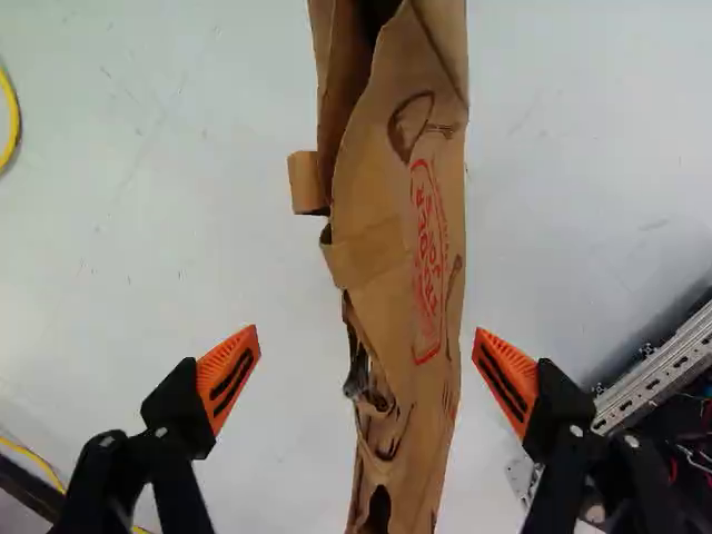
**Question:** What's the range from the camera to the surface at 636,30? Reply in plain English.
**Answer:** Estimated at 0.305 meters.

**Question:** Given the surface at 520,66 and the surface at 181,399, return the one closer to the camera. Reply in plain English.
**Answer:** The surface at 181,399.

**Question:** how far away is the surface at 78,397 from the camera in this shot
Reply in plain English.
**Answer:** Somewhere near 0.575 meters.

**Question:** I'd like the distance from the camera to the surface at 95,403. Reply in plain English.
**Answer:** That's 0.577 meters.

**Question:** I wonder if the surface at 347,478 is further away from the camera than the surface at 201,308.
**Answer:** Yes.

